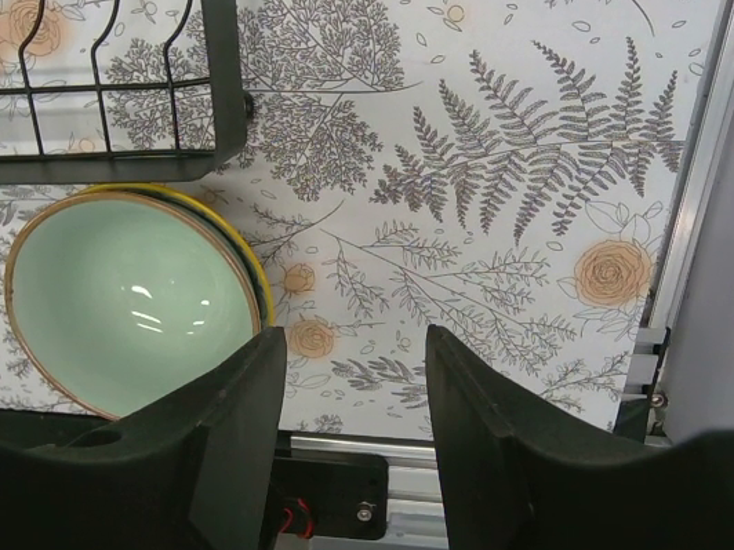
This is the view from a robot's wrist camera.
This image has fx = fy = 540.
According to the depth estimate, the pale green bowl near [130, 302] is 27.8 cm from the camera.
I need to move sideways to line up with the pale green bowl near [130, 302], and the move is 11.7 cm to the left.
